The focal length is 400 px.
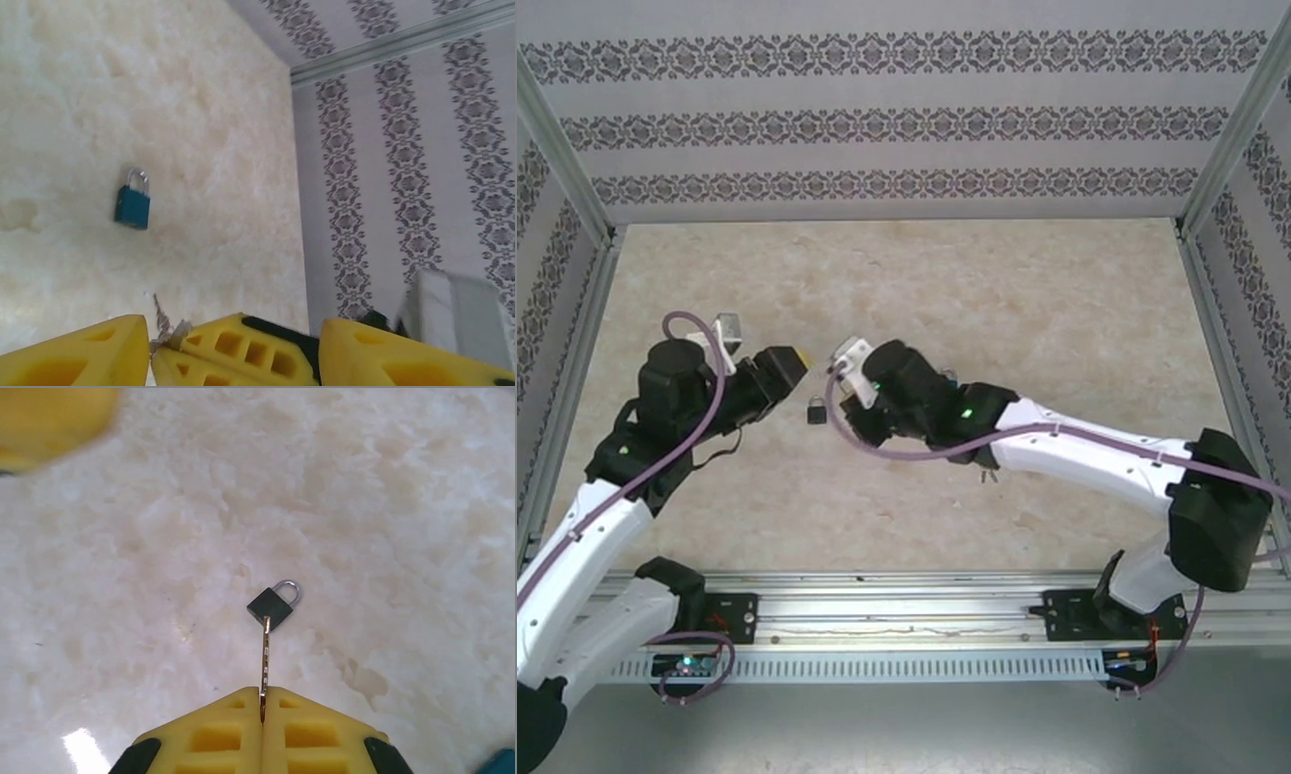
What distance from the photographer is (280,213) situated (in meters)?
0.73

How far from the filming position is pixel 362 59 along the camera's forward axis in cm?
88.6

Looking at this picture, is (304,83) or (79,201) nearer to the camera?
(79,201)

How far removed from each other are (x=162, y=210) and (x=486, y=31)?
2.362ft

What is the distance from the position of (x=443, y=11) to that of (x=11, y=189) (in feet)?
2.68

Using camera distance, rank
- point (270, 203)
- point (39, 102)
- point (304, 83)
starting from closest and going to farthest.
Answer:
1. point (39, 102)
2. point (270, 203)
3. point (304, 83)

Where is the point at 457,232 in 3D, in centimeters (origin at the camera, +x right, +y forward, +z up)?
(35.9, 74.6, -7.1)

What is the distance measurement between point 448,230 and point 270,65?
46.2 centimetres

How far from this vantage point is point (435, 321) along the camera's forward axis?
0.12m

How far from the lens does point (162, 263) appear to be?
17.18 inches

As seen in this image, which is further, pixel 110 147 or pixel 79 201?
pixel 110 147

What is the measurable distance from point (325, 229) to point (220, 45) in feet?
1.42

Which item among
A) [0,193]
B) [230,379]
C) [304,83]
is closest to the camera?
[230,379]

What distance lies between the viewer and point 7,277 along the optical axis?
283 mm

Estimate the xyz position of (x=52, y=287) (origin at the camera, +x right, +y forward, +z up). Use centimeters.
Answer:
(-16.6, 31.4, -7.7)

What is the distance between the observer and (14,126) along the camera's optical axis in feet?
1.00

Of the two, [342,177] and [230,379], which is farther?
[342,177]

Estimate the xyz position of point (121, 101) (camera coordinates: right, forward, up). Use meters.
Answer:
(-0.145, 0.418, 0.097)

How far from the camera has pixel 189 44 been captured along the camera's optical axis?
55.6 cm

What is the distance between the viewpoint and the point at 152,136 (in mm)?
454

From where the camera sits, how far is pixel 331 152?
0.89m

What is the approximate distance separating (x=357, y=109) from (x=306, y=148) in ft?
0.45

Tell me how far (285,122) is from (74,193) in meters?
0.55
